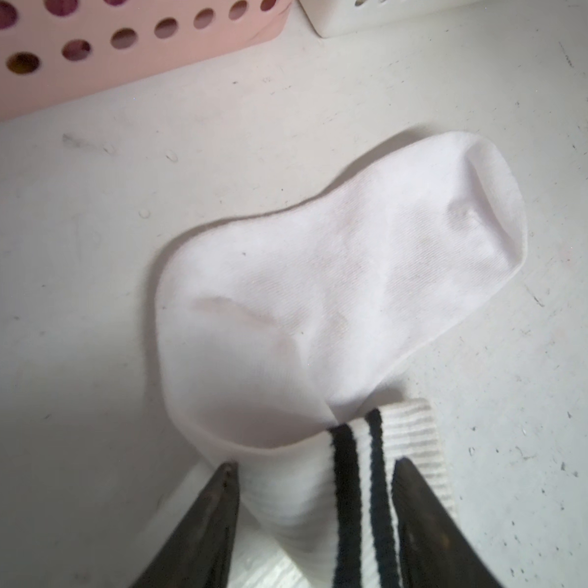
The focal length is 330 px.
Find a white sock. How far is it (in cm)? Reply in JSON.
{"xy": [302, 297], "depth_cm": 13.5}
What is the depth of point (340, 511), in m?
0.10
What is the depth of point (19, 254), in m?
0.10
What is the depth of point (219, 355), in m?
0.11
